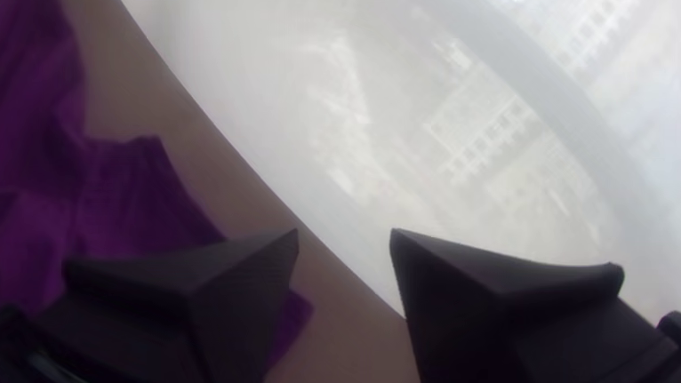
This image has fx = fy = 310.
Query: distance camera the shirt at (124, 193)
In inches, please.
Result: I'd estimate 7 in.
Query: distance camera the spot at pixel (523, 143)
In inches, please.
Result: I'd estimate 12 in.
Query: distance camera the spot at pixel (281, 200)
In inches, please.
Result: I'd estimate 9 in.
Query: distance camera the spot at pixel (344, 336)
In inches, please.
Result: I'd estimate 8 in.
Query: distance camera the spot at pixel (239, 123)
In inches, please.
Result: I'd estimate 10 in.
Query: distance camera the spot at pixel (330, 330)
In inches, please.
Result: I'd estimate 8 in.
